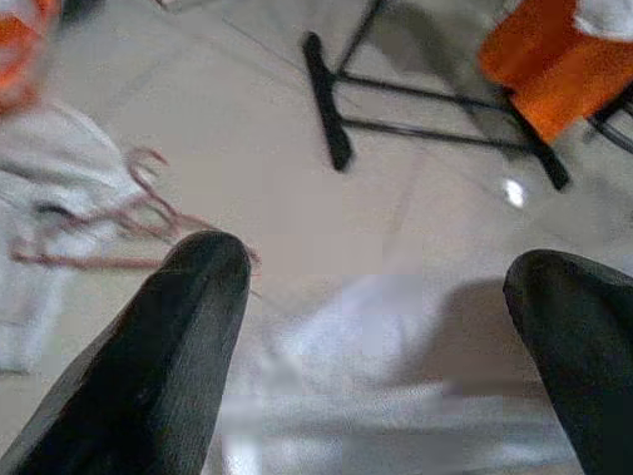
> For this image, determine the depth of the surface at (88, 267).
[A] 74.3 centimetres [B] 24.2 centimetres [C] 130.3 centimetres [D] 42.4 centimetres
[A] 74.3 centimetres
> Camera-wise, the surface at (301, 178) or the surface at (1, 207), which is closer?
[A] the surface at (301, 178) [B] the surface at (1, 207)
[B] the surface at (1, 207)
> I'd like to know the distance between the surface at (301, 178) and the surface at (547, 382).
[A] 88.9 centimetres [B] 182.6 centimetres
[A] 88.9 centimetres
